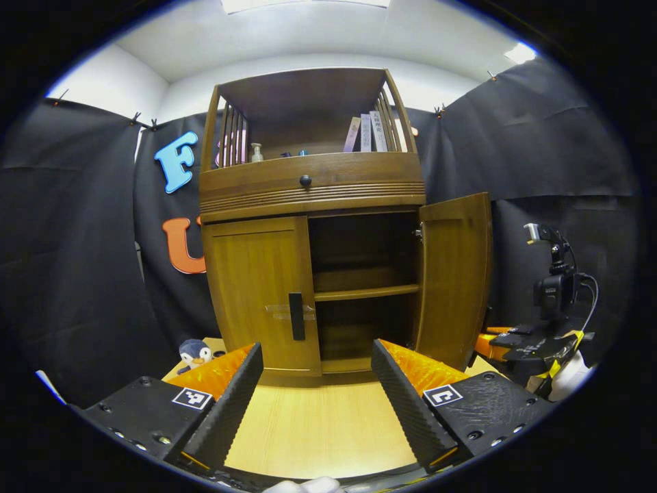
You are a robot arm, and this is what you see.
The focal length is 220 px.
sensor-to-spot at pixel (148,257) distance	78.6 centimeters
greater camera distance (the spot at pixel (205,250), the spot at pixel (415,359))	the spot at pixel (205,250)
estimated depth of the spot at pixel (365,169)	45.7 centimeters
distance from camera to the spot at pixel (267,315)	49.4 centimeters
